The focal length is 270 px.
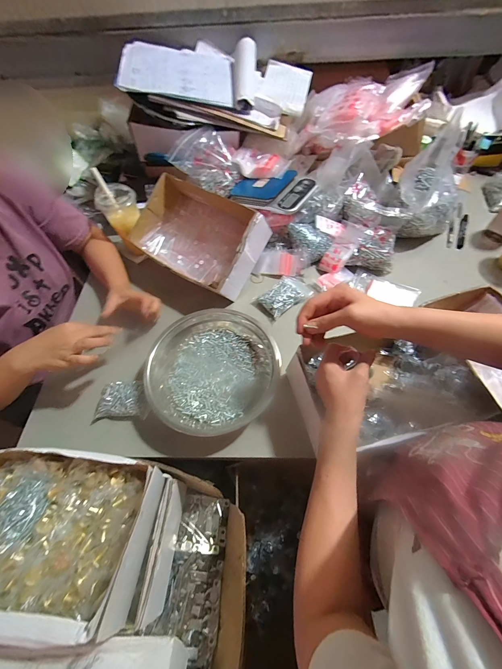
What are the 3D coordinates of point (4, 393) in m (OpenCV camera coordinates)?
(-0.453, 0.108, 0.490)

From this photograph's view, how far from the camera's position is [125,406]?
0.509 meters

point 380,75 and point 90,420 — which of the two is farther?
point 380,75

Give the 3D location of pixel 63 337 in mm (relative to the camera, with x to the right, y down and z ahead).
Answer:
(-327, 6, 465)

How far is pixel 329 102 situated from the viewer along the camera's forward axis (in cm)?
70.1

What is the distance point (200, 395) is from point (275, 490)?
1.153ft

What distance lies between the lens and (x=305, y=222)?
683 millimetres

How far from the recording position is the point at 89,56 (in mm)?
746

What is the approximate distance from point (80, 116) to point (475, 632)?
4.165 feet

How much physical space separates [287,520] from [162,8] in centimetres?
130.8

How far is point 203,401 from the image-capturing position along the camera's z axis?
0.514 m

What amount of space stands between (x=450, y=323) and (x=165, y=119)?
0.769 m

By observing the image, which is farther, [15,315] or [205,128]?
[205,128]

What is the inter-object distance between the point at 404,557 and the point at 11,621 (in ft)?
1.515

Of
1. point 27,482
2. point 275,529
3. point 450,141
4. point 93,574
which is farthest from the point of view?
point 450,141

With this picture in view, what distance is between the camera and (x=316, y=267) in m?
0.699

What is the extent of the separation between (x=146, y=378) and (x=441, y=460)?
17.28 inches

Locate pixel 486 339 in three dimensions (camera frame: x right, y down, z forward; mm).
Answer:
(300, 6, 341)

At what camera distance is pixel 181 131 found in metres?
0.682

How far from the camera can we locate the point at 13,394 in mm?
498

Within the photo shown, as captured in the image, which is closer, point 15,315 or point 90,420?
point 90,420

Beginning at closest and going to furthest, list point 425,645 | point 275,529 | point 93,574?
1. point 425,645
2. point 93,574
3. point 275,529

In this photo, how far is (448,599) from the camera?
16.3 centimetres
